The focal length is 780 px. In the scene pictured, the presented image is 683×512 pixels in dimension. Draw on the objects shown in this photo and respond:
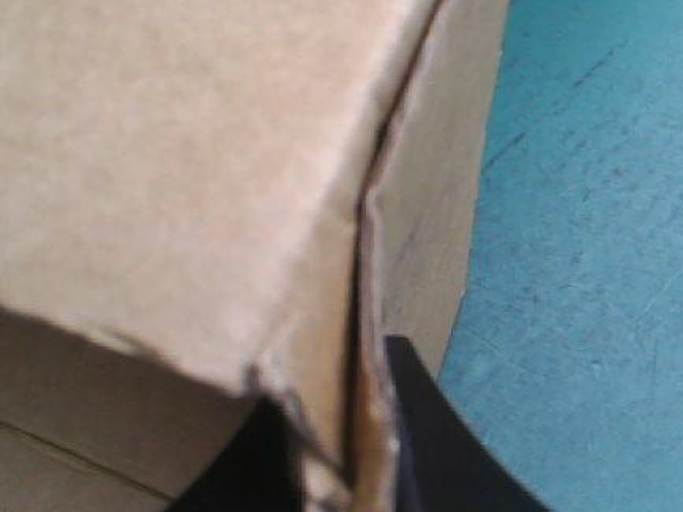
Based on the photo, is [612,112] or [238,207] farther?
[612,112]

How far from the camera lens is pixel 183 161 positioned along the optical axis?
87mm

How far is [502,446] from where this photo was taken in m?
0.247

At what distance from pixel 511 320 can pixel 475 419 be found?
0.117ft

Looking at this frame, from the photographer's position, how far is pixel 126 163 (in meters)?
0.087

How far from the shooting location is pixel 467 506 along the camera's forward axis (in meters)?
0.077

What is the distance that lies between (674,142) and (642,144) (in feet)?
0.038

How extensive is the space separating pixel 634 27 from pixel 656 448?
0.168 m

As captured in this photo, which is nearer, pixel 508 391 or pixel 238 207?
pixel 238 207

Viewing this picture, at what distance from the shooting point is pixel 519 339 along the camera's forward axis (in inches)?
10.28

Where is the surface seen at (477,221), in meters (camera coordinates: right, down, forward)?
(0.049, -0.013, 0.280)

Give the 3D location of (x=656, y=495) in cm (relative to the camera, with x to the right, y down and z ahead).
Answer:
(9.3, 7.0, 24.0)

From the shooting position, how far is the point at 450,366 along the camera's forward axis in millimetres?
259

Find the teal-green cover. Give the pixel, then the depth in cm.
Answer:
(672, 163), 28.6 cm

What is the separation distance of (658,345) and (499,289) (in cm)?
5.3

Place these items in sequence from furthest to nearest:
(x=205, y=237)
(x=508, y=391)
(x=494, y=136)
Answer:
1. (x=494, y=136)
2. (x=508, y=391)
3. (x=205, y=237)

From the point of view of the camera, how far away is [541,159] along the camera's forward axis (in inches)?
11.40

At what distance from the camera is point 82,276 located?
81 mm
